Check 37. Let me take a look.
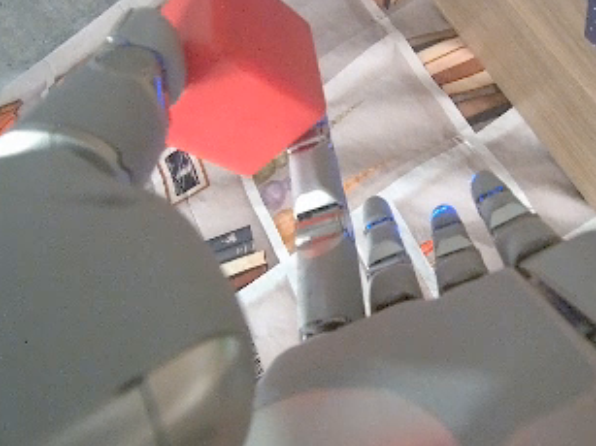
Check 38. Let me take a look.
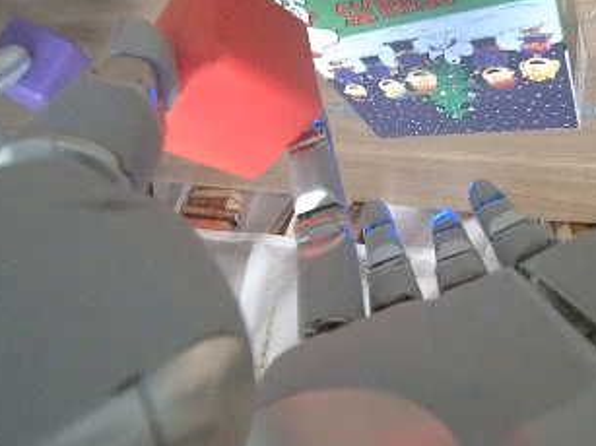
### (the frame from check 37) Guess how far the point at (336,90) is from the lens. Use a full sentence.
The point at (336,90) has a depth from the camera of 681 millimeters.

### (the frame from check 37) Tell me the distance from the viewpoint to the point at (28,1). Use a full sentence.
The estimated depth of the point at (28,1) from the camera is 909 millimeters.

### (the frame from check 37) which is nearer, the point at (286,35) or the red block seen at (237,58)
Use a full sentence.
Checking the point at (286,35) against the red block seen at (237,58), the one with less depth is the red block seen at (237,58).

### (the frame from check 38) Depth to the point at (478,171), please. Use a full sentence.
Along the camera's viewing axis, the point at (478,171) is 462 millimeters out.

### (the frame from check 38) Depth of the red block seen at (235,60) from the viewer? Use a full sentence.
The camera sees the red block seen at (235,60) at a depth of 131 millimeters.

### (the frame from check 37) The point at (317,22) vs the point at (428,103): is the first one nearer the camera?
No.

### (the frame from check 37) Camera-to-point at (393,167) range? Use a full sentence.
The point at (393,167) lies at roughly 599 millimeters from the camera.

